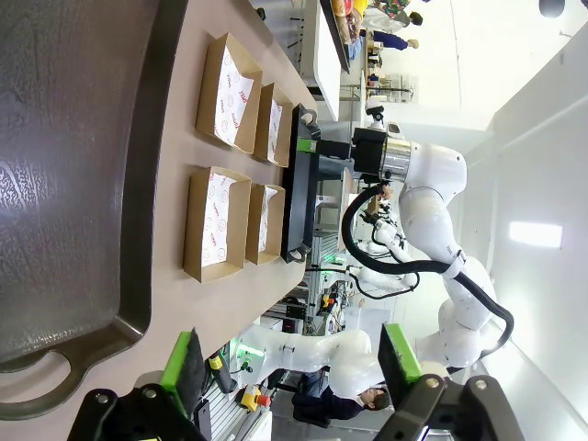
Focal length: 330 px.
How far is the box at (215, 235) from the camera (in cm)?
46.7
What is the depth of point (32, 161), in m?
0.18
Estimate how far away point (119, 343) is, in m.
0.26
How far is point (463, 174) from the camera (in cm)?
59.9
